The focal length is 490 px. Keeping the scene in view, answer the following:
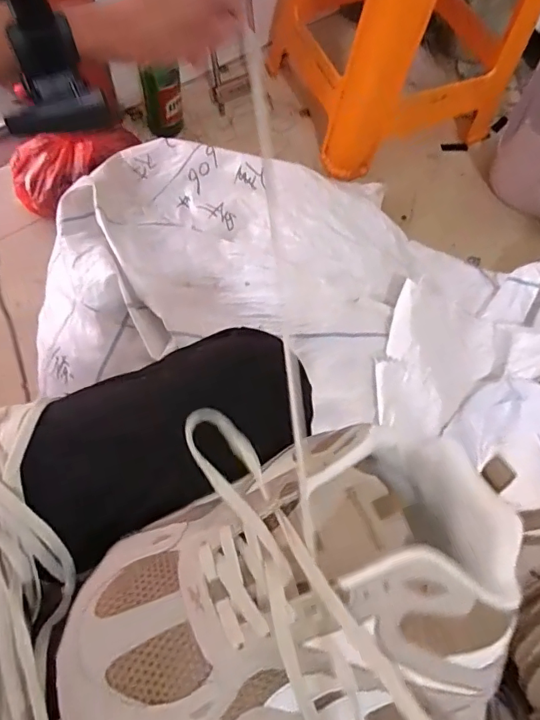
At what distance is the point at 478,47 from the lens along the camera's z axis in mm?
980

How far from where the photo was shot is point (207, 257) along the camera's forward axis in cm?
70.7

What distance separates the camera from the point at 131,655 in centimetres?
28.1

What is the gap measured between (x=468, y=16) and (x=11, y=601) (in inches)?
46.83

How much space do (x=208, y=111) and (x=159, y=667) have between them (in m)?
0.923

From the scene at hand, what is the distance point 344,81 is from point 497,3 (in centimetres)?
45.3

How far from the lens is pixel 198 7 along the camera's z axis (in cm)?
29.5

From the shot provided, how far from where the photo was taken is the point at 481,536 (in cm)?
32.9

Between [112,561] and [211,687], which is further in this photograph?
[112,561]

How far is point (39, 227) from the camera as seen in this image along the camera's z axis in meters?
0.779

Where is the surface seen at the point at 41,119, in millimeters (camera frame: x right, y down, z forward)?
(-155, -166, 302)

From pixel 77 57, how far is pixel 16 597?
1.114ft

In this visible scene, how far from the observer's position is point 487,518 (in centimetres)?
32.9

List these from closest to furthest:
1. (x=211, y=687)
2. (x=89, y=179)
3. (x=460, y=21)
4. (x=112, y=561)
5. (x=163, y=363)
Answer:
(x=211, y=687)
(x=112, y=561)
(x=163, y=363)
(x=89, y=179)
(x=460, y=21)

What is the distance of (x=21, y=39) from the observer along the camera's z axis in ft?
0.835

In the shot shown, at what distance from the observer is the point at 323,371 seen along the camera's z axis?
731mm

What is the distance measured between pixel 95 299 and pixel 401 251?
491 mm

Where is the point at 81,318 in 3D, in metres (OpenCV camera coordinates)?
(-0.259, -0.067, 0.654)

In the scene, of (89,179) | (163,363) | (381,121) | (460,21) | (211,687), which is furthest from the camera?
(460,21)

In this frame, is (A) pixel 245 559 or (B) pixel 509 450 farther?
(B) pixel 509 450

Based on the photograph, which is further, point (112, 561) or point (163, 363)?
point (163, 363)

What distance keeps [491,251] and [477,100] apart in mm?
282

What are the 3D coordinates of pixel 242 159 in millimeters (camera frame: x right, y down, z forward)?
(-46, -329, 737)
